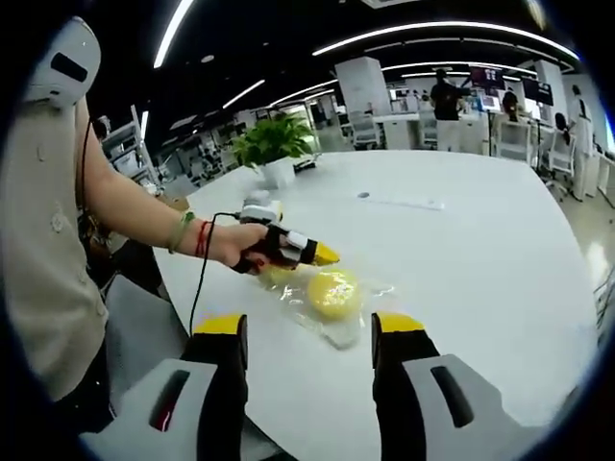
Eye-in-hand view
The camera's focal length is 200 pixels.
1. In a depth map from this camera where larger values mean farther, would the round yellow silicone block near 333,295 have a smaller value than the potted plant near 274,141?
Yes.
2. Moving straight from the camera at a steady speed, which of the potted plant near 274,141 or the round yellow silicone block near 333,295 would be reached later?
The potted plant.
